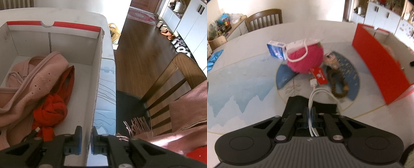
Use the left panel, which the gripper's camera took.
Depth of the spot at <129, 163> from the viewer? In millimeters, please. Leave out the unit.
62
Depth of the spot at <172, 158> from the viewer? In millimeters, please. Leave out the unit.
62
Depth of the spot at <155, 164> from the viewer? In millimeters, please. Leave out the unit.
57
Depth of the spot at <15, 151> from the viewer? In millimeters, please. Leave out the unit.
65
how far apart the spot at <155, 164> and the spot at <15, 151>
In millimeters, please. Leave out the unit.
85
